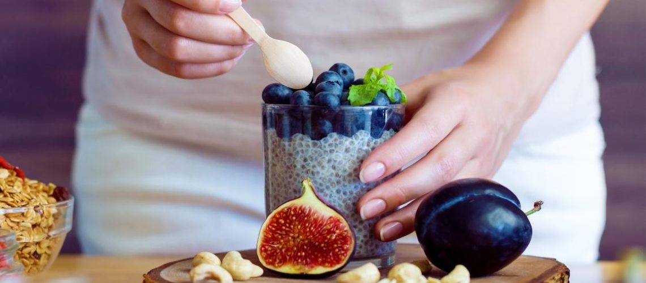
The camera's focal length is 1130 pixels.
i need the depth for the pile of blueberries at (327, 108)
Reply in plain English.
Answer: The estimated depth of the pile of blueberries at (327, 108) from the camera is 24 inches.
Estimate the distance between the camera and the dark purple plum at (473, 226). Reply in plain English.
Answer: The estimated depth of the dark purple plum at (473, 226) from the camera is 23 inches.
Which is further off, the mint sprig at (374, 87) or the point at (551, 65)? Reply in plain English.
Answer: Measured from the camera, the farther of the mint sprig at (374, 87) and the point at (551, 65) is the point at (551, 65).
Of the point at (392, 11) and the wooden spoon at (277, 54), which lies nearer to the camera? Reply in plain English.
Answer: For the point at (392, 11) versus the wooden spoon at (277, 54), closer to the camera is the wooden spoon at (277, 54).
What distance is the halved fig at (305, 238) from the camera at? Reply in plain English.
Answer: The distance between the lens and the halved fig at (305, 238) is 25 inches.
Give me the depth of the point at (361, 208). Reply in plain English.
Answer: Seen from the camera, the point at (361, 208) lies at a depth of 25 inches.
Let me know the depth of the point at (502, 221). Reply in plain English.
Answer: The point at (502, 221) is at a depth of 23 inches.
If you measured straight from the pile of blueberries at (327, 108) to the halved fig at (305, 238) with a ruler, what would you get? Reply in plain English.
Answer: The halved fig at (305, 238) lies at a distance from the pile of blueberries at (327, 108) of about 3 inches.
